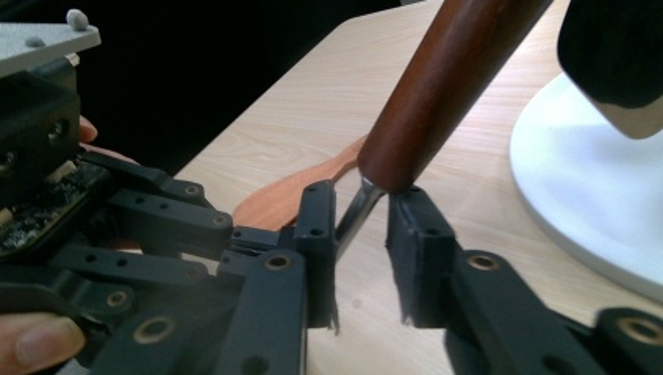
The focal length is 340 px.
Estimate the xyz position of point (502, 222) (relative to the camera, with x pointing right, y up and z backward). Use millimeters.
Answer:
(100, -20, -197)

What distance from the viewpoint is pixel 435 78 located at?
0.078 metres

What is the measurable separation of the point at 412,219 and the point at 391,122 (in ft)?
0.083

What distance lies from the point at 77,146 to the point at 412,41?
0.402 m

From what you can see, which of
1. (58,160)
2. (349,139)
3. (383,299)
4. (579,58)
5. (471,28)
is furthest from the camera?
(349,139)

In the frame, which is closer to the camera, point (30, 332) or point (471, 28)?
point (471, 28)

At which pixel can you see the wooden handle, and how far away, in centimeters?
(446, 86), 7.8 centimeters

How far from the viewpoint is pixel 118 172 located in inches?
5.57

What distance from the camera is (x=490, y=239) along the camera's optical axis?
0.193m

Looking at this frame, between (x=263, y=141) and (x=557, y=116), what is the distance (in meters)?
0.323

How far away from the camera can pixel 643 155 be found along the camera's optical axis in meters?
0.173

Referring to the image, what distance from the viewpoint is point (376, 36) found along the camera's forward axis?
0.507 meters

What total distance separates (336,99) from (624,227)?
1.055 ft

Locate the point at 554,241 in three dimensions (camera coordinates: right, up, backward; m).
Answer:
(0.116, -0.028, -0.175)

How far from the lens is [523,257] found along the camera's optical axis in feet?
0.582

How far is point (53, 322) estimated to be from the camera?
0.327ft

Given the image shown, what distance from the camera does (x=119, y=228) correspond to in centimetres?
14.0

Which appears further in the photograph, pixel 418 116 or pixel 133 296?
pixel 133 296
